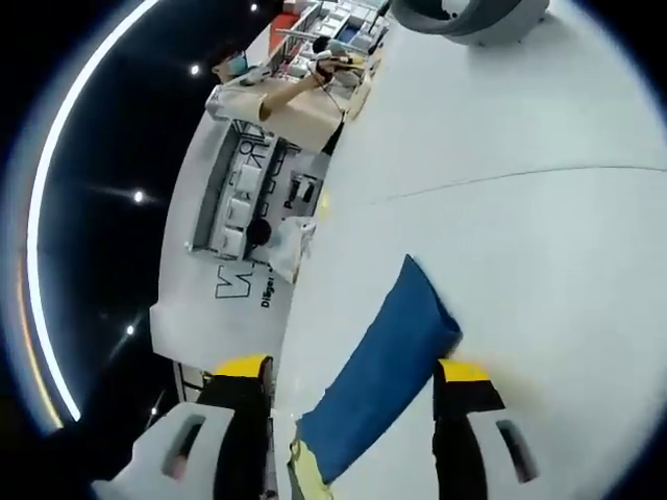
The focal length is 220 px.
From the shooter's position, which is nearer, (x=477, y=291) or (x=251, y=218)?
(x=477, y=291)

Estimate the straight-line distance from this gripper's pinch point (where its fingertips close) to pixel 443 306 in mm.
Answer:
58

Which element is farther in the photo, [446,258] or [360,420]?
[360,420]

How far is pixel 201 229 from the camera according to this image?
200.6 cm

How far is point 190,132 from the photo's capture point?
6.859 ft

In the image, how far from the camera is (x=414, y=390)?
0.129 meters

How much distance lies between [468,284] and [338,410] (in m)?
0.222

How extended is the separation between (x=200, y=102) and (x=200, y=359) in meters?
3.688

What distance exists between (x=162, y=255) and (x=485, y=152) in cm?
331.9

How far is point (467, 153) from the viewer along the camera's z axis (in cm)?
13.4

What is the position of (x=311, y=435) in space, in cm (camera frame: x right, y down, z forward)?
(-6.4, 31.8, 29.9)

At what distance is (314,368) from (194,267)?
276.0 centimetres

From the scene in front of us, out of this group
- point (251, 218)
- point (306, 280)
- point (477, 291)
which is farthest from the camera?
point (251, 218)

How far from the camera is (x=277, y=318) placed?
9.034 feet

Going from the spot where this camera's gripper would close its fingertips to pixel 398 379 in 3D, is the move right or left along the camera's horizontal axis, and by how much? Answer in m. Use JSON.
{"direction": "right", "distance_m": 0.028}

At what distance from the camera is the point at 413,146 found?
0.727ft

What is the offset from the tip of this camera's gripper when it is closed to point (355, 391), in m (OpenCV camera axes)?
(-0.002, 0.083, 0.074)

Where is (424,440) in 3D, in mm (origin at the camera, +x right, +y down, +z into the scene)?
(52, 120, 102)

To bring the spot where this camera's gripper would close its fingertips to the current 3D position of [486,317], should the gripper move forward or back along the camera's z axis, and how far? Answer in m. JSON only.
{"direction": "back", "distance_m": 0.029}

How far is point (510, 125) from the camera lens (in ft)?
0.303

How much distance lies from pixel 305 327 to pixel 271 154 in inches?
77.36

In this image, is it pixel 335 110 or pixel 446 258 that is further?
pixel 335 110

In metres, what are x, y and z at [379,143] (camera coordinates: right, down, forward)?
(0.058, -0.203, 0.341)

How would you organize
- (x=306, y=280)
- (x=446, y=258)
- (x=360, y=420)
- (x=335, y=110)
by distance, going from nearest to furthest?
(x=446, y=258)
(x=360, y=420)
(x=306, y=280)
(x=335, y=110)

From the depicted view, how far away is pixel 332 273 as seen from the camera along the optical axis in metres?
0.429

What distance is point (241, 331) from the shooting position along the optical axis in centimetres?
258.7

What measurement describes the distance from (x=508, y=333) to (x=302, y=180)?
259.3cm
